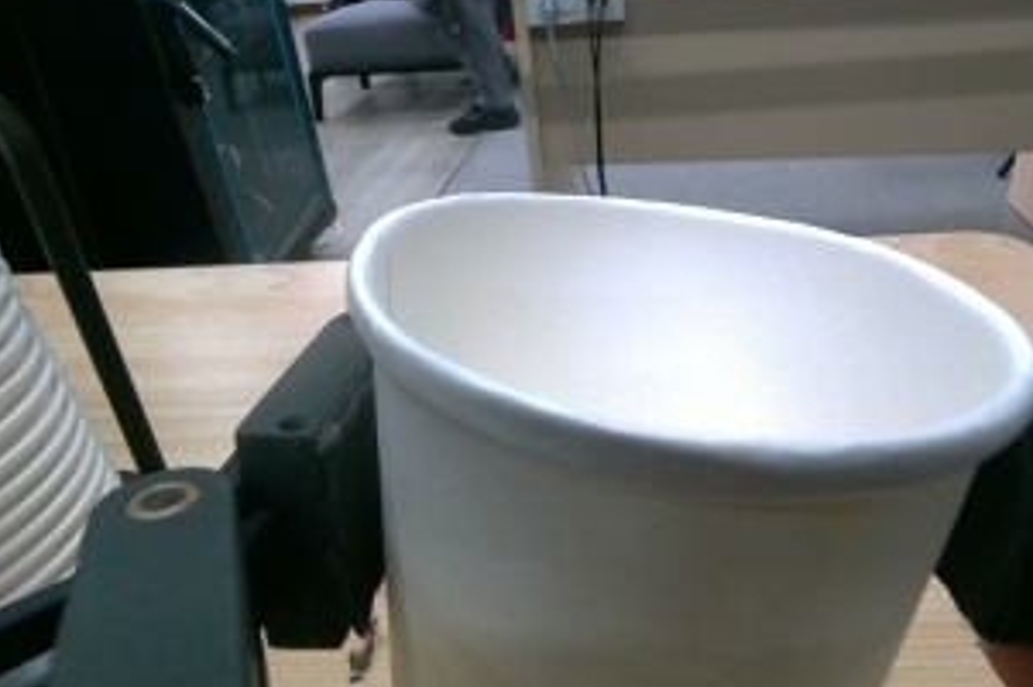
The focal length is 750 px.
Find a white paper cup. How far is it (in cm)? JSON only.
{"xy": [701, 396], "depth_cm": 11.4}
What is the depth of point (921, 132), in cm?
135.6
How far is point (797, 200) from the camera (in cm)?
201.8
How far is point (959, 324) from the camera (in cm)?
8.6
